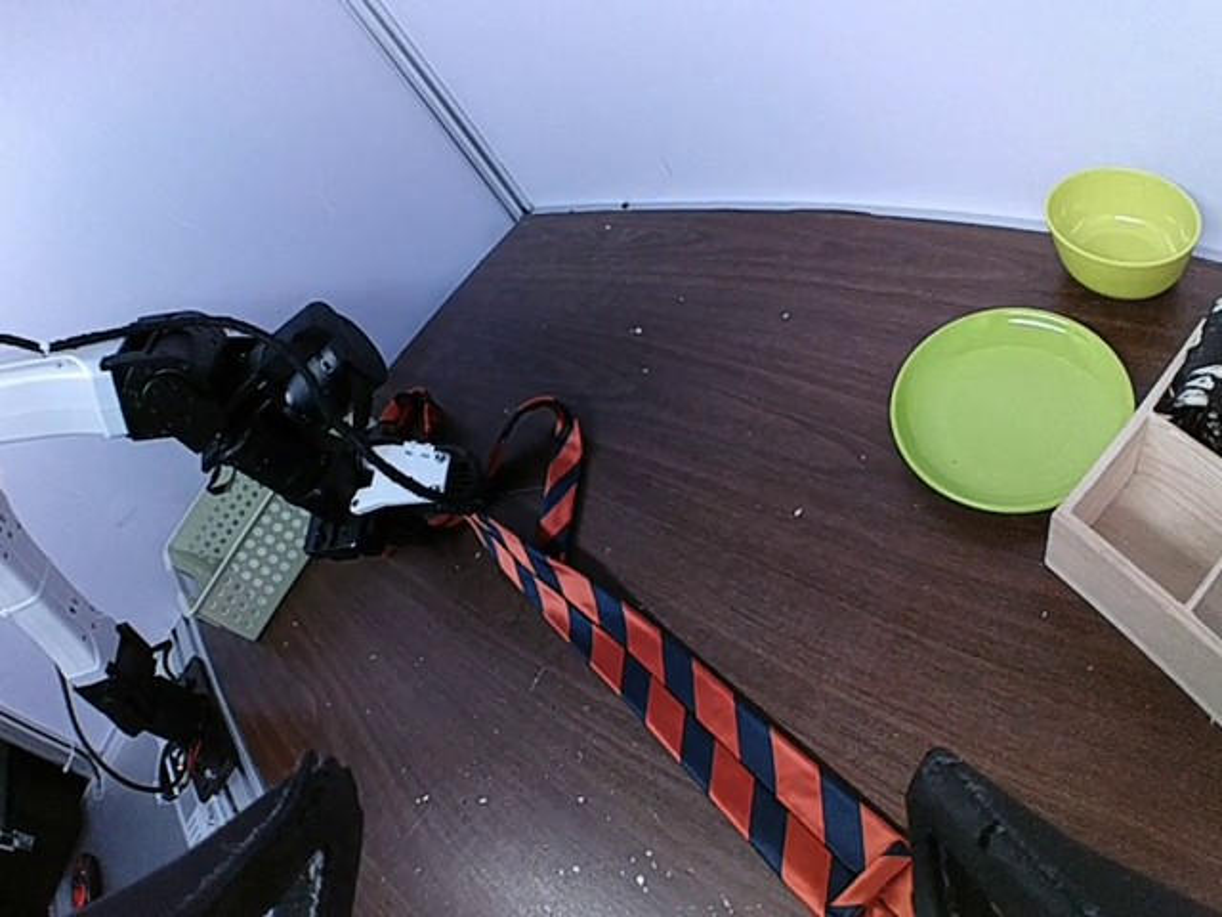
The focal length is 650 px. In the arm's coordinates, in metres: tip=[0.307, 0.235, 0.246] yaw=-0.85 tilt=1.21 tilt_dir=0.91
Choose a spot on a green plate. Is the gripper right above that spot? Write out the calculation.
Green plate: pixel (1012, 400)
Where the gripper would land: (855, 874)
Offset right in the image ≈ 0.151 m
Offset up in the image ≈ 0.233 m
Image right, in the arm's axes = (cos(yaw), sin(yaw)) = (cos(-0.85), sin(-0.85)) = (0.660, -0.751)
Image up, in the arm's axes = (-sin(yaw), cos(yaw)) = (0.751, 0.660)
Move = offset right × image right + offset up × image up = 0.151 × (0.660, -0.751) + 0.233 × (0.751, 0.660) = (0.275, 0.040) m
New position = tip + move = (0.307, 0.235) + (0.275, 0.040) = (0.582, 0.275) m
Length of the move = √(0.275² + 0.040²) = 0.278 m
Lined up (within 0.02 m)? 0.278 ≥ 0.02, so no
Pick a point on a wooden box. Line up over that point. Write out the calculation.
Wooden box: pixel (1135, 535)
Where the gripper would land: (855, 874)
Offset right in the image ≈ 0.182 m
Offset up in the image ≈ 0.124 m
Image right, in the arm's axes = (cos(yaw), sin(yaw)) = (cos(-0.85), sin(-0.85)) = (0.660, -0.751)
Image up, in the arm's axes = (-sin(yaw), cos(yaw)) = (0.751, 0.660)
Move = offset right × image right + offset up × image up = 0.182 × (0.660, -0.751) + 0.124 × (0.751, 0.660) = (0.213, -0.055) m
New position = tip + move = (0.307, 0.235) + (0.213, -0.055) = (0.520, 0.180) m
Length of the move = √(0.213² + (-0.055)²) = 0.220 m
Already lined up (within 0.02 m)? 0.220 ≥ 0.02, so no
